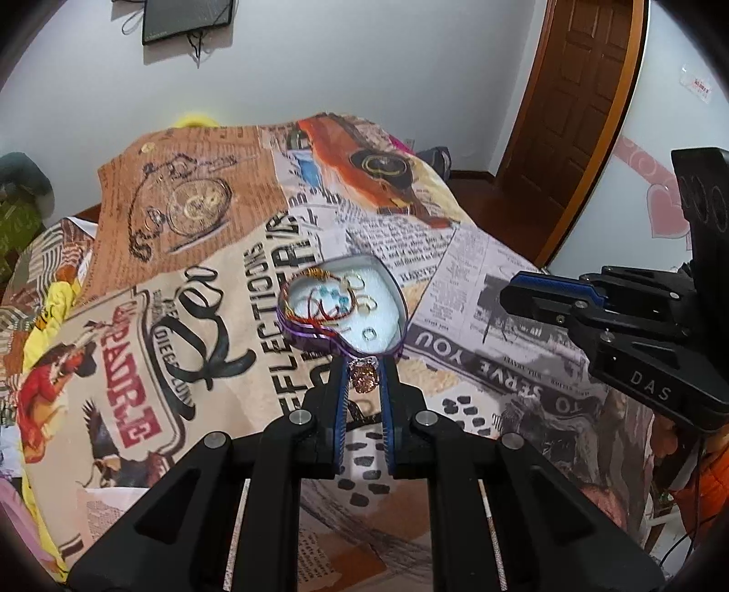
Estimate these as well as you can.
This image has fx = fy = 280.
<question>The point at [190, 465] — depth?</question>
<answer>around 5.4 centimeters</answer>
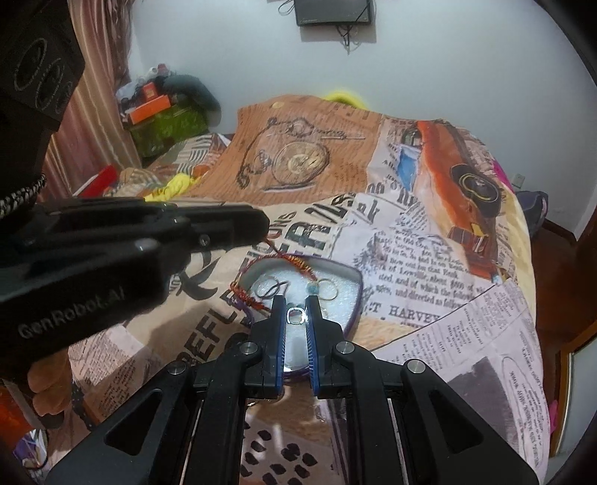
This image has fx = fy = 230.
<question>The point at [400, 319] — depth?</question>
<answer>around 17.1 centimeters</answer>
